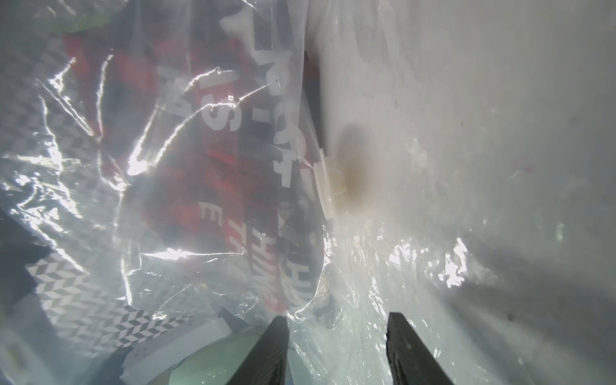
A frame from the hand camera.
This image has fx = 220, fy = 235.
Q1. Say which is nearer to the lens: the spot at pixel (503,17) or the spot at pixel (396,39).
A1. spot at pixel (503,17)

Q2. Say which is nearer to the lens: the spot at pixel (468,257) or the spot at pixel (339,46).
A2. spot at pixel (468,257)

Q3. What's the depth of the spot at pixel (475,46) in this frame? (Unit: cm)
A3. 6.7

